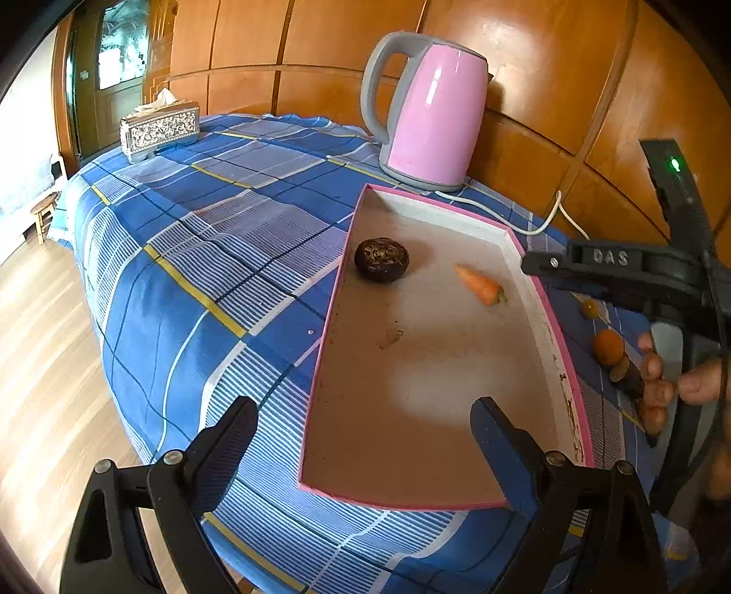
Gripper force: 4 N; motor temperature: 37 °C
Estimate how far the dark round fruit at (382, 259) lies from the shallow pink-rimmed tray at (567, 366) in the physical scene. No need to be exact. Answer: 17 centimetres
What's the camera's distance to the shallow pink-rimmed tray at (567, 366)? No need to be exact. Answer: 18 centimetres
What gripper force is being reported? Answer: 4 N
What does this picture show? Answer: A gripper is over a table with a patterned cloth, where a shallow tray holds a carrot and a dark round item, with a kettle and a tissue box nearby.
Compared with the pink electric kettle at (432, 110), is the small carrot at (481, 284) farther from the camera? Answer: No
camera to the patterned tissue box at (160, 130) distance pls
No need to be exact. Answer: 34 centimetres
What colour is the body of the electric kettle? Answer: The kettle's body is pink.
